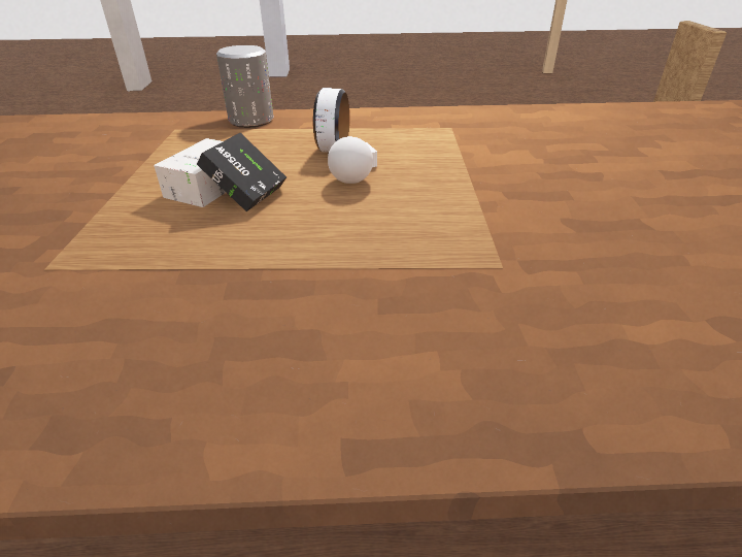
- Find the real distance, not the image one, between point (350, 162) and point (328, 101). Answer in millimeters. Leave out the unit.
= 118
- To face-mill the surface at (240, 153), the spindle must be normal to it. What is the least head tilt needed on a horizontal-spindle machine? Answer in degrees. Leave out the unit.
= 52
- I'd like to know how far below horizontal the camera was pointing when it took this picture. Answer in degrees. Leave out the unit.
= 37
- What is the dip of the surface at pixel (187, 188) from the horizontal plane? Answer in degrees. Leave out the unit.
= 90
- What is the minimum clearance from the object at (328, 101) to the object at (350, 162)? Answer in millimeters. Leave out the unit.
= 37
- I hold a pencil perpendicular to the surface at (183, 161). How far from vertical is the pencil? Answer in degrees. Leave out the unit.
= 0
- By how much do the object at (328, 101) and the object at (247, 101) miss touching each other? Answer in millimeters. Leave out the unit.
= 126
